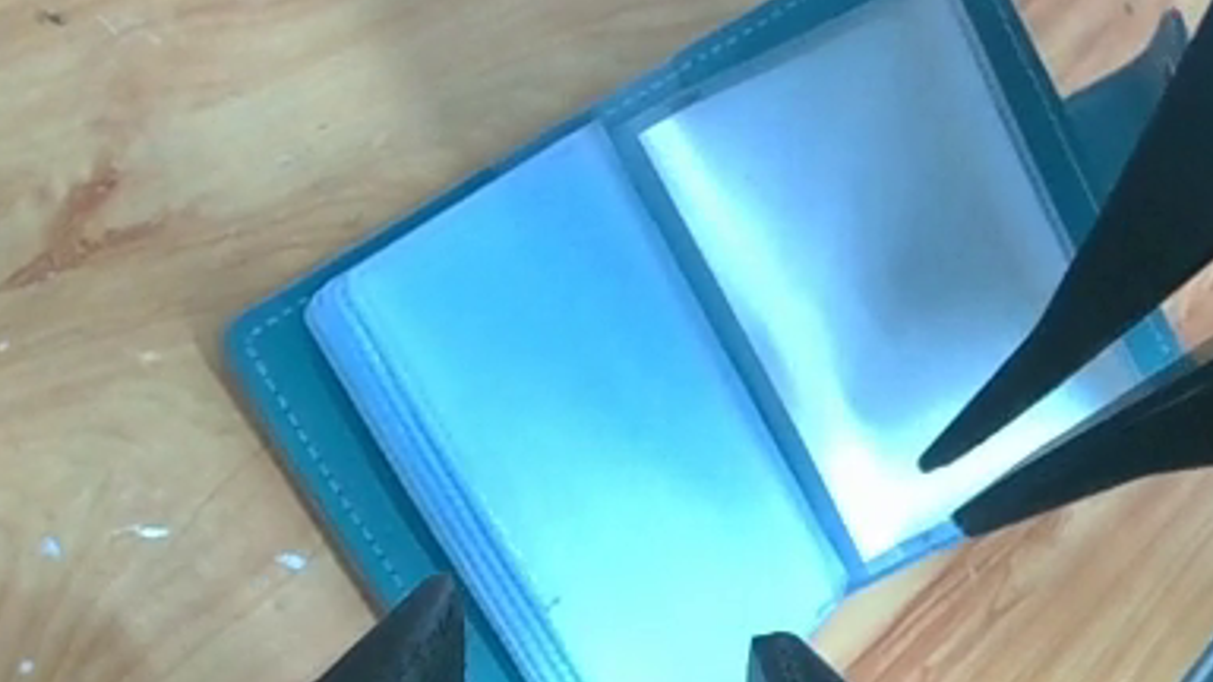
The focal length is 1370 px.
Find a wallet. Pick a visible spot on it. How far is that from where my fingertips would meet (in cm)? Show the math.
Where the fingertips would meet: pixel (608, 657), depth ≈ 14.9 cm
Wallet: pixel (604, 396), depth ≈ 22.3 cm
Forward = object depth - fingertip depth = 22.3 - 14.9 = 7.4 cm
Right of the fingertips ≈ -0.1 cm
Down from the fingertips ≈ -3.3 cm
Straight-line distance = √(forward² + right² + down²) = √(7.4² + (-0.1)² + (-3.3)²) = 8.1 cm
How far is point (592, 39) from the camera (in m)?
0.25
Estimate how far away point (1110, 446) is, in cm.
18.1
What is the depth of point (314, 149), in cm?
21.4
